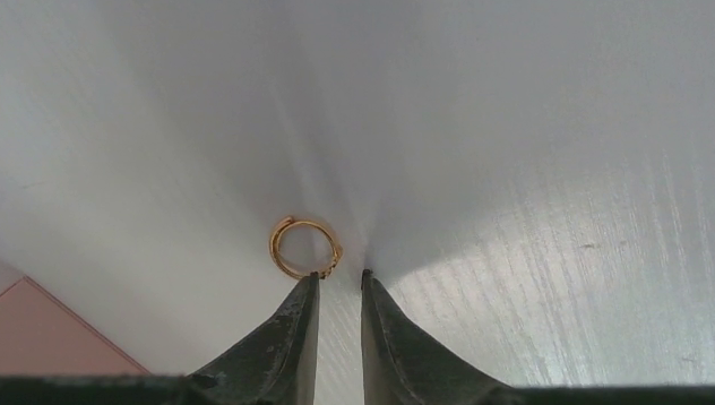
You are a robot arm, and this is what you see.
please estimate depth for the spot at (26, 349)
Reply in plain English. The spot at (26, 349) has a depth from the camera of 15.9 centimetres.
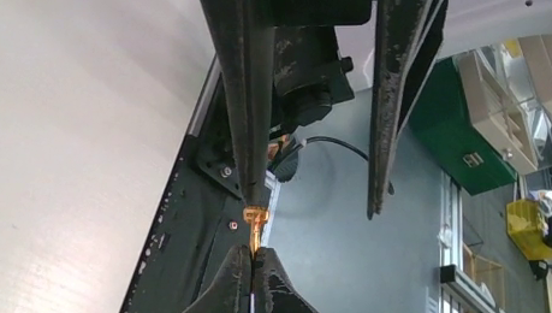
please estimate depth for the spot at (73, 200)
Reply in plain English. The spot at (73, 200) has a depth from the camera of 39.2 centimetres.
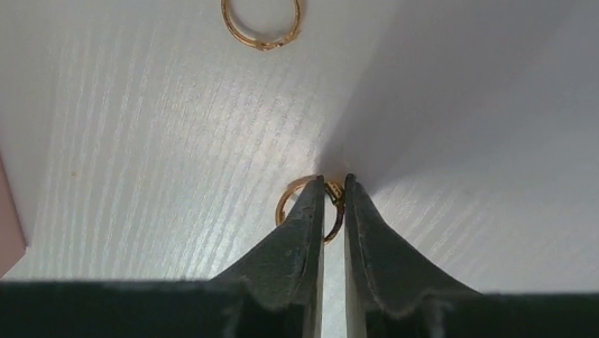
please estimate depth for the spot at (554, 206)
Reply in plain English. The spot at (554, 206) has a depth from the camera of 13.8 centimetres.
